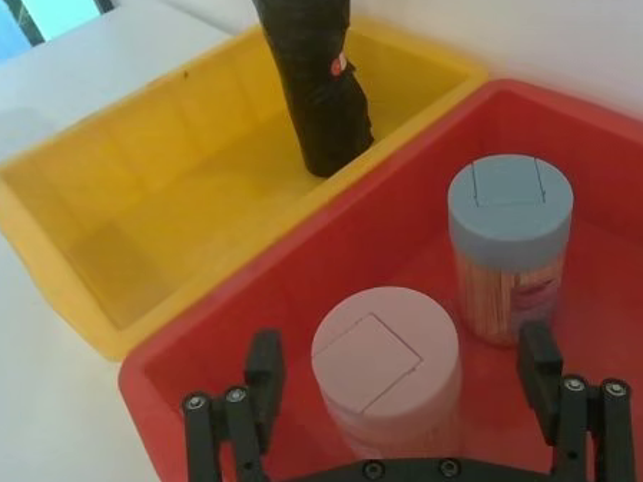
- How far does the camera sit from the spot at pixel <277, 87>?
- Depth: 41.6 cm.
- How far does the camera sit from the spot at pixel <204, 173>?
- Depth: 40.2 cm.
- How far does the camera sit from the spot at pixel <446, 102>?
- Depth: 29.1 cm.
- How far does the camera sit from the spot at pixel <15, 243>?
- Depth: 29.0 cm.
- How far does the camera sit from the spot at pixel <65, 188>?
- Depth: 36.0 cm.
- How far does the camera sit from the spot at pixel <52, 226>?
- Depth: 36.4 cm.
